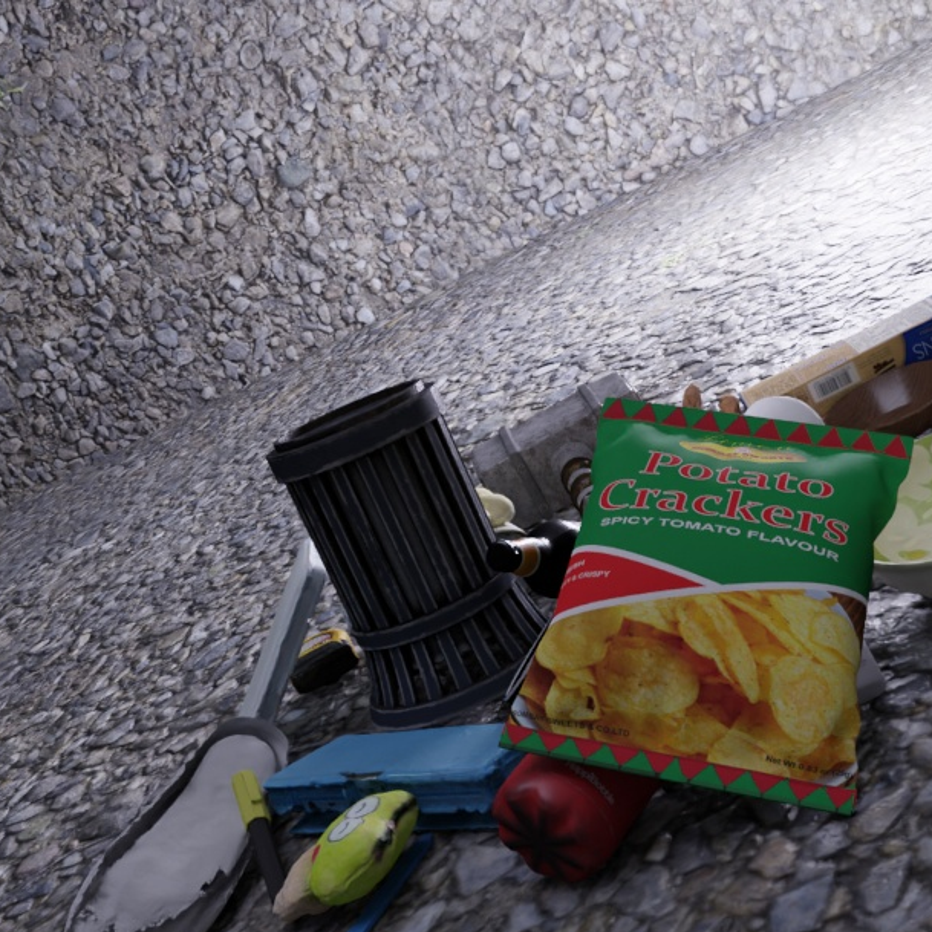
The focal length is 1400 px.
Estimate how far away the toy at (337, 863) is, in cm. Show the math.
Edges: (407, 791), (288, 922)
Physical span parallel to the image plane ≈ 11.4 cm
Span in pixels = √((407 - 288)² + (922 - 791)²) = 177 px
Distance from the camera = focal length × physical span / span in pixels = 1400 × 11.4 / 177 = 90.2 cm
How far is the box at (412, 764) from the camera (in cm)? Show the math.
Edges: (263, 785), (507, 775)
Physical span parallel to the image plane ≈ 17.2 cm
Span in pixels = √((507 - 263)² + (785 - 775)²) = 244 px
Distance from the camera = focal length × physical span / span in pixels = 1400 × 17.2 / 244 = 98.7 cm
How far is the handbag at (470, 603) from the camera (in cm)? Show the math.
Edges: (503, 493), (371, 649)
Physical span parallel to the image plane ≈ 17.7 cm
Span in pixels = √((503 - 371)² + (649 - 493)²) = 204 px
Distance from the camera = focal length × physical span / span in pixels = 1400 × 17.7 / 204 = 121.5 cm
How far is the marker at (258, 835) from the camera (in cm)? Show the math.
Edges: (242, 769), (278, 892)
Physical span parallel to the image plane ≈ 9.0 cm
Span in pixels = √((278 - 242)² + (892 - 769)²) = 128 px
Distance from the camera = focal length × physical span / span in pixels = 1400 × 9.0 / 128 = 98.4 cm
